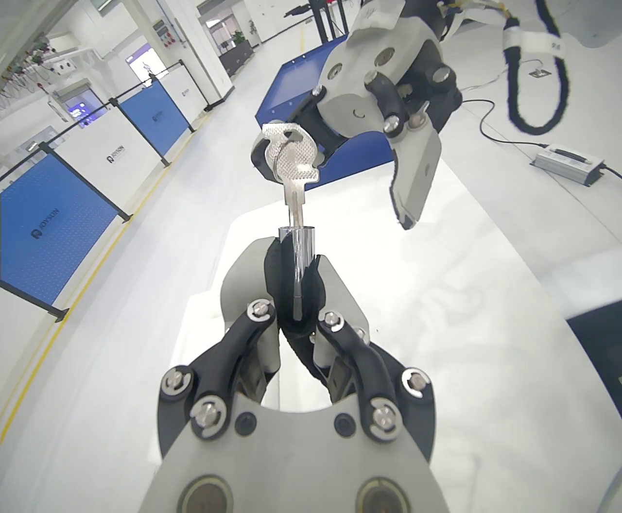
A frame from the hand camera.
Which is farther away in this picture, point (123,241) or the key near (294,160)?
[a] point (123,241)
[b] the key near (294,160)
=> a
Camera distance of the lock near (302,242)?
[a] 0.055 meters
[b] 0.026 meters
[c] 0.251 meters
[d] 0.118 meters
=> d
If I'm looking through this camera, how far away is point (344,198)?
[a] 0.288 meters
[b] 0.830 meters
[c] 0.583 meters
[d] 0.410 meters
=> c
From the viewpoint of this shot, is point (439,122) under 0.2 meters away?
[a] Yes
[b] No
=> a
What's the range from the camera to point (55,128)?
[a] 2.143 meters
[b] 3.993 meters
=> b
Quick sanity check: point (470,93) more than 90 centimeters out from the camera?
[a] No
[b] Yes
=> b
